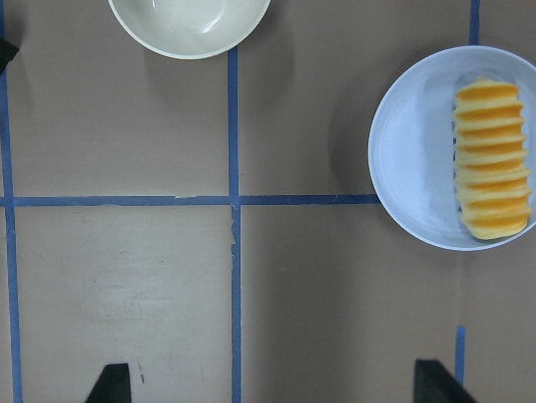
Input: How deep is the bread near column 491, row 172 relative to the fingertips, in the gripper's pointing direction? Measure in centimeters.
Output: Approx. 27.8 centimeters.
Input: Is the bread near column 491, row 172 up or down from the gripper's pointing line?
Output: Move the gripper up.
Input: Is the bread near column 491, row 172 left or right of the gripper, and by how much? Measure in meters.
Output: 0.229 meters to the right, approximately.
